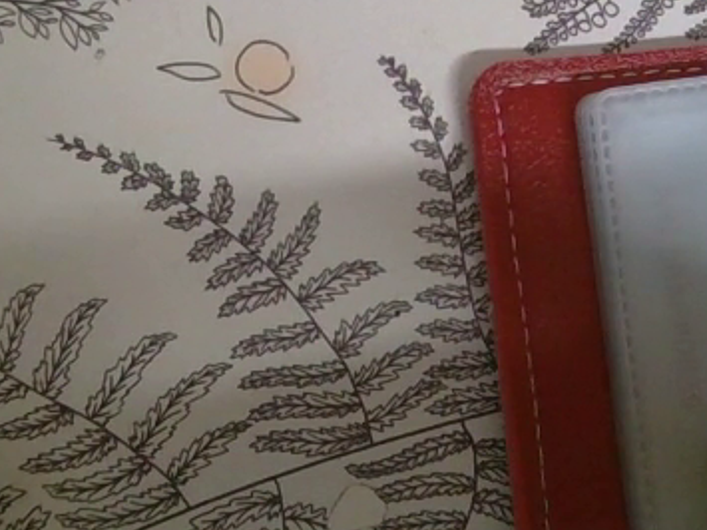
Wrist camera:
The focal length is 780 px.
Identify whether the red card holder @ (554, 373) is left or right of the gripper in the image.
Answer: right
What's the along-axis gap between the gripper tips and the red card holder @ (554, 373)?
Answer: 0.6 centimetres
